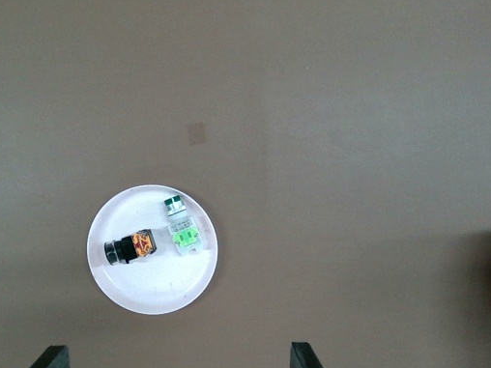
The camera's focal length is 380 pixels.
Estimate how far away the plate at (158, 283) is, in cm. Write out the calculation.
Real size: about 18.6 cm
Edge pixels: (152, 184), (152, 314)
Size in pixels = 314 - 184 = 130 px
Distance from the camera = focal length * real size / size in pixels = 380 * 18.6 / 130 = 54.4 cm
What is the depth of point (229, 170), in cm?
53.6
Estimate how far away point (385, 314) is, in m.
0.544
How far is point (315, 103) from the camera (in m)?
0.528
